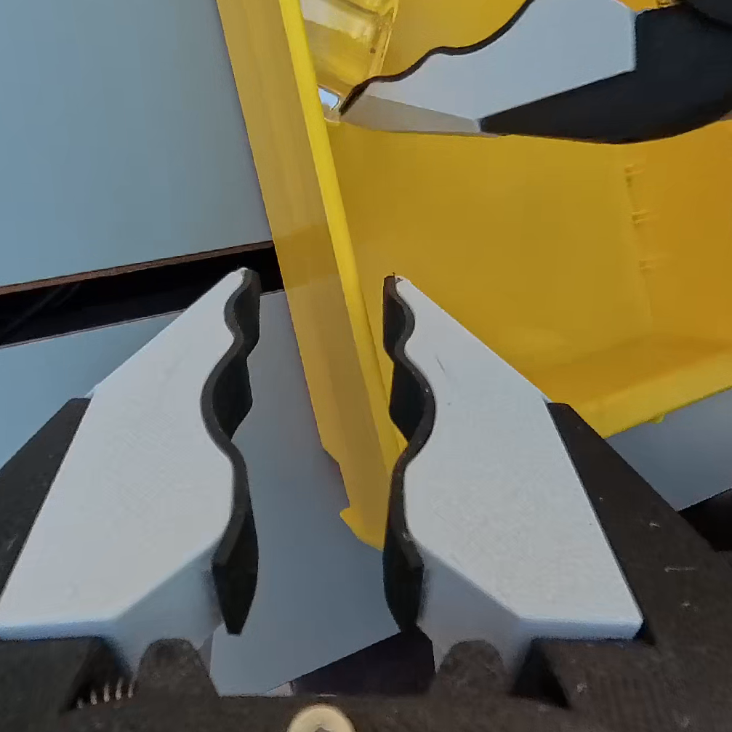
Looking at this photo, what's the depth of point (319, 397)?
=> Looks like 206 mm.
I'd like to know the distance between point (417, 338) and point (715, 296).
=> They're about 224 mm apart.
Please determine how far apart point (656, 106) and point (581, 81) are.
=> The distance is about 19 mm.
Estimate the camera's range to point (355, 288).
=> About 140 mm.
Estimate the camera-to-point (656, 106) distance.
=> It's about 132 mm away.
